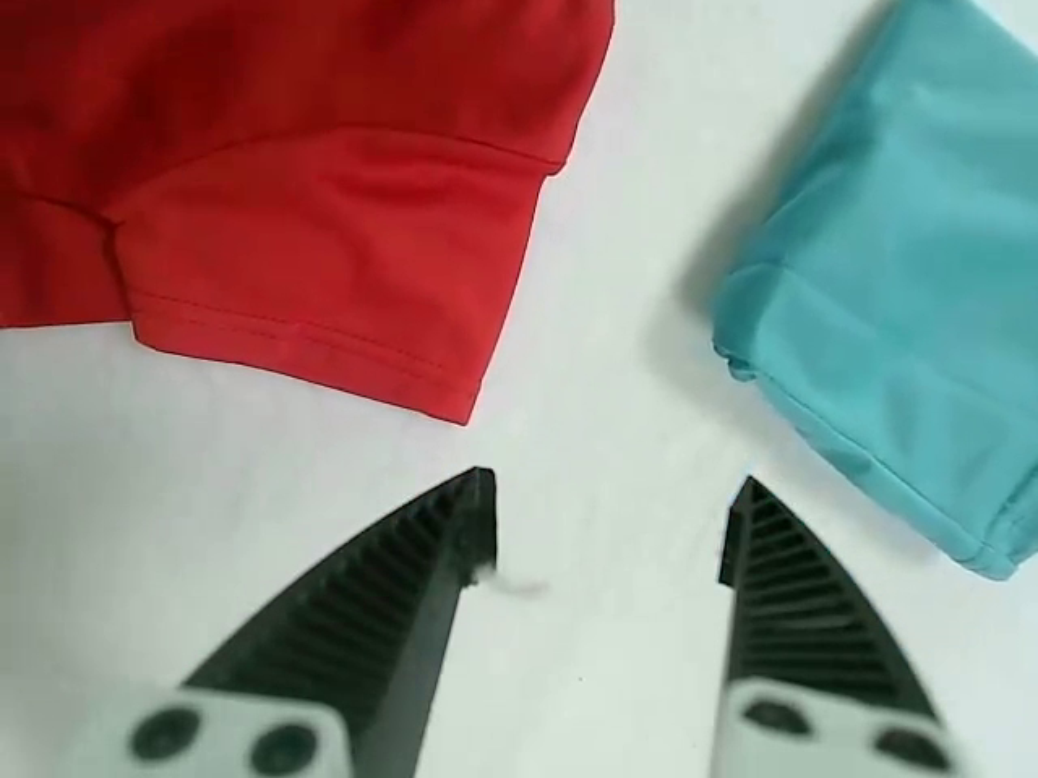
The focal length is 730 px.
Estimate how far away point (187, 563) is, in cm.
24.6
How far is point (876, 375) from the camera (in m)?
0.23
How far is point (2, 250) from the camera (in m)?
0.21
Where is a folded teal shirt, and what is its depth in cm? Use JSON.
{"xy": [910, 292], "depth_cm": 22.8}
